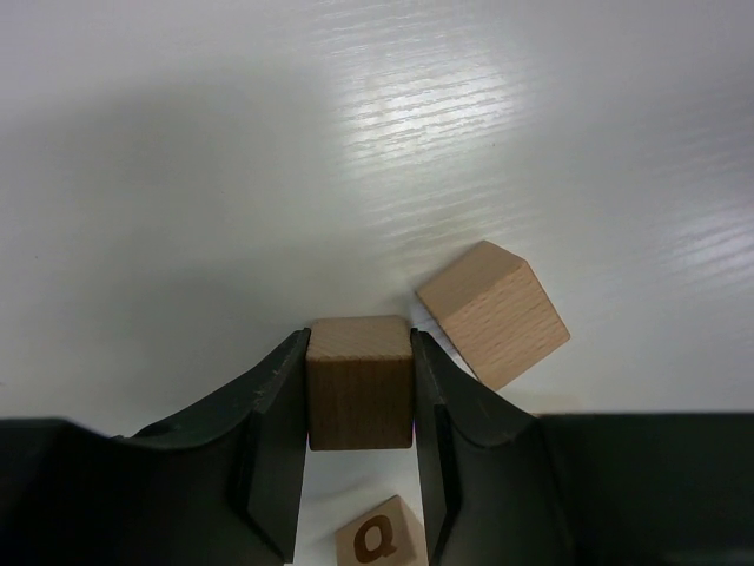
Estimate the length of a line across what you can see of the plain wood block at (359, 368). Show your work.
Real size: about 3.9 cm
Edges: (358, 318), (362, 448)
Size in the image = sqrt((362 - 358)^2 + (448 - 318)^2) = 130 px
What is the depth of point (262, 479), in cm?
8.1
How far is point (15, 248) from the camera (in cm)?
12.8
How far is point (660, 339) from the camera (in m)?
0.173
